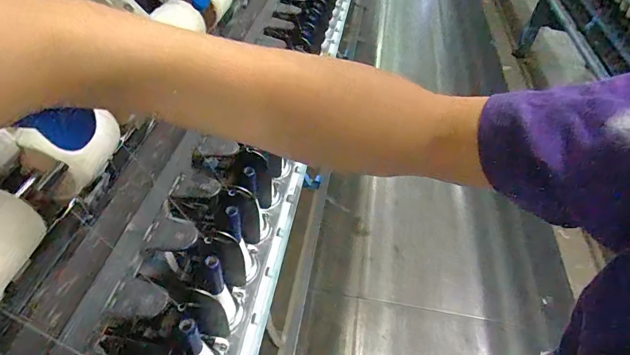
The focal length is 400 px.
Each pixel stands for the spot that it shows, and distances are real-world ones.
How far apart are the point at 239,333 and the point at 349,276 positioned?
98.9cm

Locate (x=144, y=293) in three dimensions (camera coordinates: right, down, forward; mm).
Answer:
(-163, 111, 386)

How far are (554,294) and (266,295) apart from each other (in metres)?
1.217

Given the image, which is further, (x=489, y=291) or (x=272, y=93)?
(x=489, y=291)

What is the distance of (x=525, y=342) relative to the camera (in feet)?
4.445

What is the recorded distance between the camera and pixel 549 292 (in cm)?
133.2

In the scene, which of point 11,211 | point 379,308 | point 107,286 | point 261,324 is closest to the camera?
point 11,211

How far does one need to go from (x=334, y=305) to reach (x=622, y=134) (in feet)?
4.218

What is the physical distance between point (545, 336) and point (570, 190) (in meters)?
1.425

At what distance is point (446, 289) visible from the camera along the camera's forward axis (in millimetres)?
1352

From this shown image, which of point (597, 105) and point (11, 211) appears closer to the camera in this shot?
point (11, 211)

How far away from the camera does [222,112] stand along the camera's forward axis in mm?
182

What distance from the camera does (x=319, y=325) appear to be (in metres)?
1.335

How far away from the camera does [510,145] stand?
0.224m

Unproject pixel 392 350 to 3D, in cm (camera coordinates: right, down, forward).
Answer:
(25.0, 55.9, 127.1)

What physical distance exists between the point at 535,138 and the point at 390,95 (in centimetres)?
8.3

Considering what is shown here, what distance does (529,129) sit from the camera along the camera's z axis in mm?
219

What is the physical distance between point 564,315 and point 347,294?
29.54 inches

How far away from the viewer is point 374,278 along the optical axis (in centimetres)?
147.8

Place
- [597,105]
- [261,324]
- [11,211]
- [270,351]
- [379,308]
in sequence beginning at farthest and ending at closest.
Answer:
[379,308], [270,351], [261,324], [597,105], [11,211]

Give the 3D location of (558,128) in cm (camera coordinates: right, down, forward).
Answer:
(13.1, -2.6, 21.1)

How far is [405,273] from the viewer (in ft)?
4.933

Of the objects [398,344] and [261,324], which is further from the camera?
[398,344]
